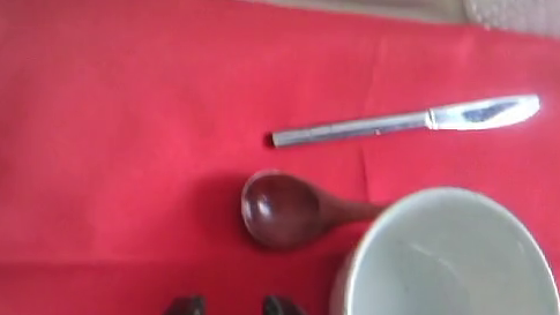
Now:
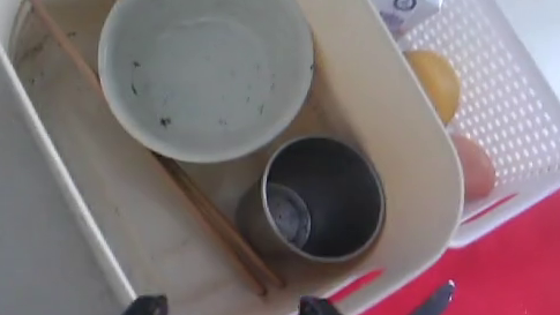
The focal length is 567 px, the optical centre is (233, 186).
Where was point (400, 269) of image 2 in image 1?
out of view
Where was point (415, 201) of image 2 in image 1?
out of view
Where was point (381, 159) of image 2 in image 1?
out of view
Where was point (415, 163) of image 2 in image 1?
out of view
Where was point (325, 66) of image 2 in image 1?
out of view
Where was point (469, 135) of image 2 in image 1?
out of view
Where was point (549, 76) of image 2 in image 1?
out of view
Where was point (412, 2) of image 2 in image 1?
out of view
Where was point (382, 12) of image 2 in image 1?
out of view
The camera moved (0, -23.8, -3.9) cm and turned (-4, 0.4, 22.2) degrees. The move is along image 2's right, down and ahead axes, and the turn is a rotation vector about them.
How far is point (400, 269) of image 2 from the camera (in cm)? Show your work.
Match in image 1: out of view, so can't triangulate
Depth ≈ 27.5 cm
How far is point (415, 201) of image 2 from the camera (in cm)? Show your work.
Match in image 1: out of view, so can't triangulate
Depth ≈ 31.0 cm
